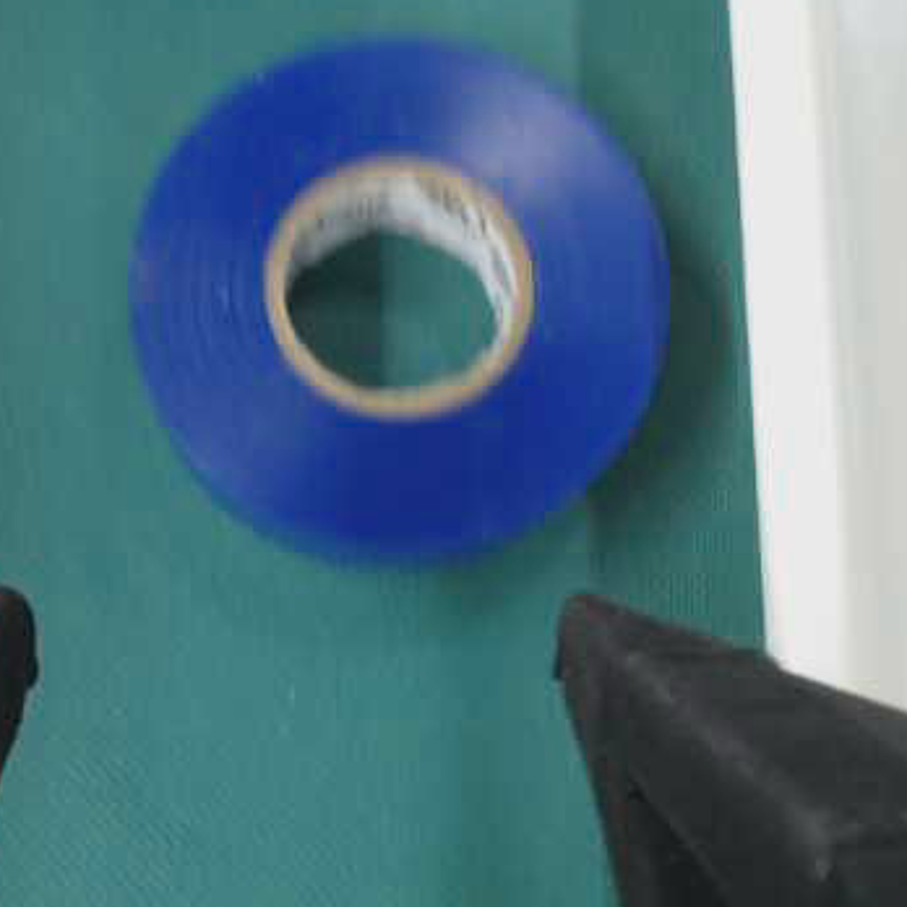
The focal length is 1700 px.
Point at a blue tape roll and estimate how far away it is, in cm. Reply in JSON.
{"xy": [355, 486], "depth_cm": 22.8}
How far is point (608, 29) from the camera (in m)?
0.261
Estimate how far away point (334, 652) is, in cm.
24.2
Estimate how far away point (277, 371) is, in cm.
23.1
